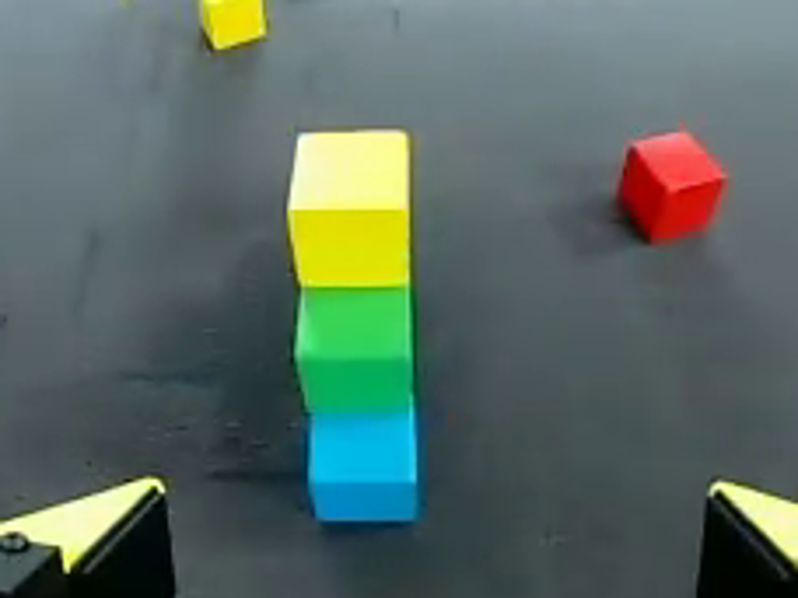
To fit around the yellow cube at (348, 176), the fingers should spread 30 mm.
To fit around the green cube at (355, 333), the fingers should spread 31 mm.
Looking through the camera, the yellow cube at (348, 176) is about 194 mm away.
